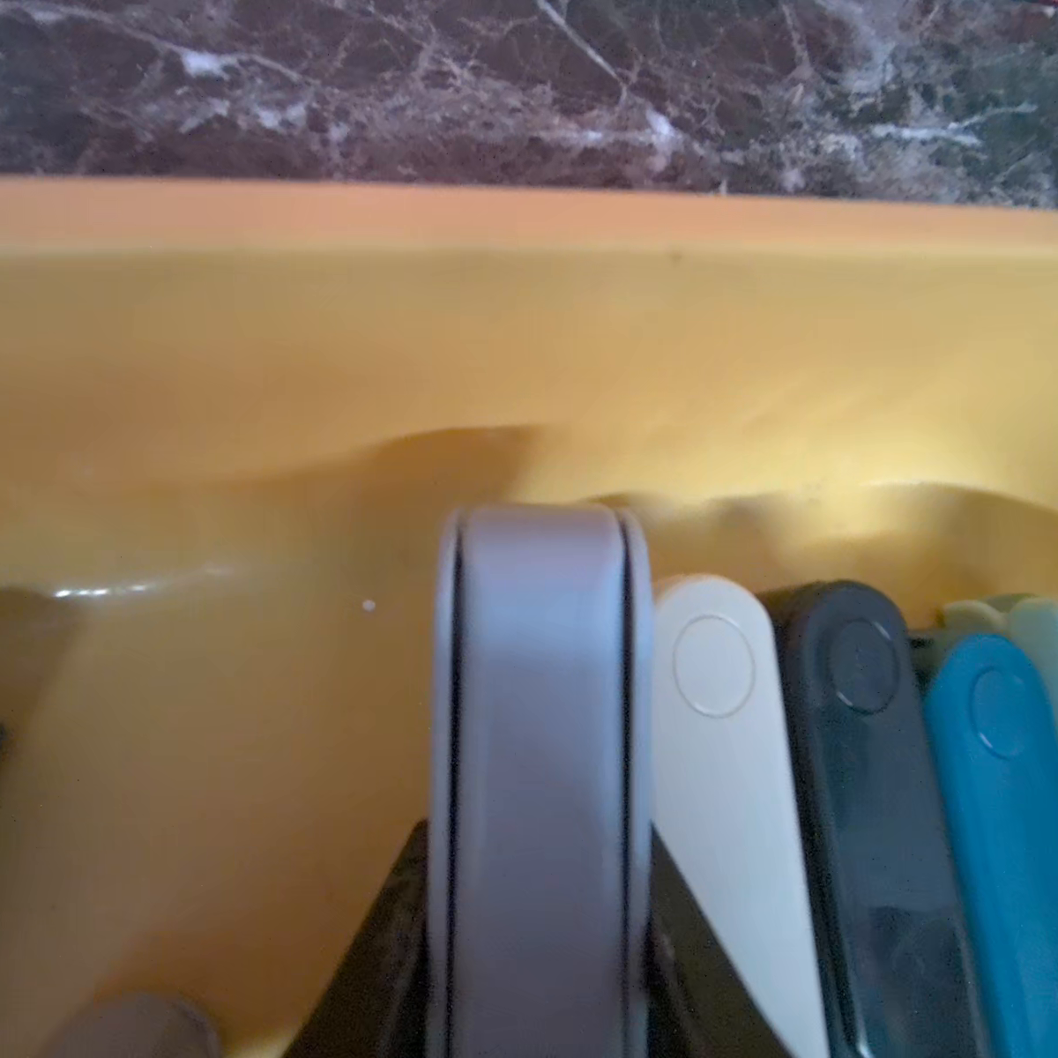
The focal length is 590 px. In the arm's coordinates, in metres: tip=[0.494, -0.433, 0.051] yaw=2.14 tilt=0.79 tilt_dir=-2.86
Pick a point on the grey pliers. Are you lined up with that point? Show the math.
Grey pliers: at (540, 733)
Where the gripper would land if it went straight down: (530, 848)
Offset right in the picture ≈ -0.008 m
Offset up in the picture ≈ 0.018 m
Picture right, in the arm's axes = (cos(yaw), sin(yaw)) = (cos(2.14), sin(2.14)) = (-0.539, 0.842)
Picture up, in the arm's axes = (-sin(yaw), cos(yaw)) = (-0.842, -0.539)
Move = offset right · picture right + offset up · picture up = -0.008 · (-0.539, 0.842) + 0.018 · (-0.842, -0.539) = (-0.011, -0.016) m
New position = tip + move = (0.494, -0.433) + (-0.011, -0.016) = (0.483, -0.449) m
Distance to move = √((-0.011)² + (-0.016)²) = 0.019 m
Lined up (within 0.02 m)? 0.019 < 0.02, so yes
